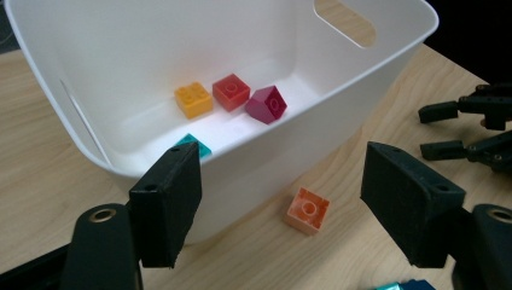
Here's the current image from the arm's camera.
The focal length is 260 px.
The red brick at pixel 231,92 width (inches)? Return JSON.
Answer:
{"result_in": 1.5}
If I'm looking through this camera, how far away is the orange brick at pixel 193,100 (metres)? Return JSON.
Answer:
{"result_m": 0.283}
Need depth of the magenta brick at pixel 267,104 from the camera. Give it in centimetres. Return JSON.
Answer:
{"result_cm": 28.5}
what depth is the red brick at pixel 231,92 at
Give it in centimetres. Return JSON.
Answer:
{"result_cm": 29.4}
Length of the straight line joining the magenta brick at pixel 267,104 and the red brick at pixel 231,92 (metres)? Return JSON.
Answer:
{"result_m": 0.044}
